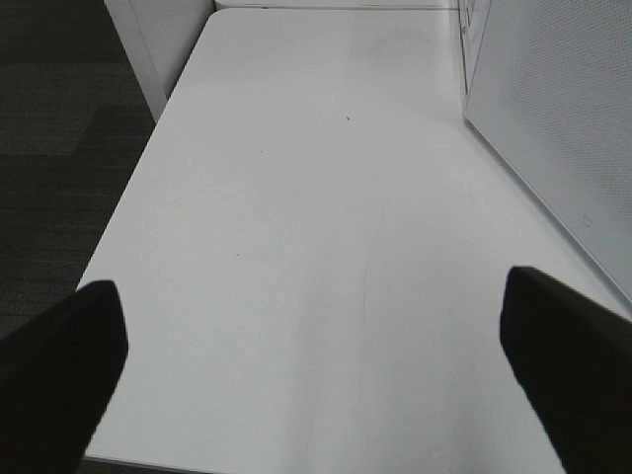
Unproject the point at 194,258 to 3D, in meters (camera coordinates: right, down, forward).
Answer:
(-0.107, 0.038, 0.434)

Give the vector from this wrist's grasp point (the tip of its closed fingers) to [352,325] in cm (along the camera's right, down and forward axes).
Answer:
(3.0, 5.5, 26.6)

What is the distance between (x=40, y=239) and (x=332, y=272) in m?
1.17

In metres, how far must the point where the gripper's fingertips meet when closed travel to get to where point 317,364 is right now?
0.26

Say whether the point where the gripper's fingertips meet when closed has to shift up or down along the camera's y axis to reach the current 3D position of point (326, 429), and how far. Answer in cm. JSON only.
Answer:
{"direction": "down", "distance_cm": 11.7}

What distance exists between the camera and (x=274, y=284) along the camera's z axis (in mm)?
413

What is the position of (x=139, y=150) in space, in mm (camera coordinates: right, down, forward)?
(-544, -202, 1526)

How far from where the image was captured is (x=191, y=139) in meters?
0.53

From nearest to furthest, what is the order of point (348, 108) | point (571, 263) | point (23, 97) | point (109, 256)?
point (571, 263), point (109, 256), point (348, 108), point (23, 97)

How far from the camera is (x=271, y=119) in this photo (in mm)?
544

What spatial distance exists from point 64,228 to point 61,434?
1.40 m

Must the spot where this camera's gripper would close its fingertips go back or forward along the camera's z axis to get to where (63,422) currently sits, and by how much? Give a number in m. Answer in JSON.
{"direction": "back", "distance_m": 0.026}

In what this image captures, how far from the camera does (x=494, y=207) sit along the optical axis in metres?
0.45

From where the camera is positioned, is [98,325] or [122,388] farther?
[122,388]

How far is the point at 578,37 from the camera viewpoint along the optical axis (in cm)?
34.5

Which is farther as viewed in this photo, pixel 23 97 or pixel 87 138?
pixel 23 97

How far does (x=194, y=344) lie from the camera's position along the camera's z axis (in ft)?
1.26

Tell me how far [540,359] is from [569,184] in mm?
334

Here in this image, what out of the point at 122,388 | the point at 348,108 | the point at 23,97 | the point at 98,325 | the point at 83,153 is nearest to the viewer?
the point at 98,325

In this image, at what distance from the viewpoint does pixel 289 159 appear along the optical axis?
50.3cm

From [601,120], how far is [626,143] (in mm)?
24

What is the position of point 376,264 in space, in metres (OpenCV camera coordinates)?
(0.054, 0.042, 0.420)

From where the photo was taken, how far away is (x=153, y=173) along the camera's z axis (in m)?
0.50

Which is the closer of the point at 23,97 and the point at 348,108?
the point at 348,108

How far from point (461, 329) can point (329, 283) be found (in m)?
0.11

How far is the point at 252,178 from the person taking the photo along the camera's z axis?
0.49m

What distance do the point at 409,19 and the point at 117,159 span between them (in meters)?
1.13
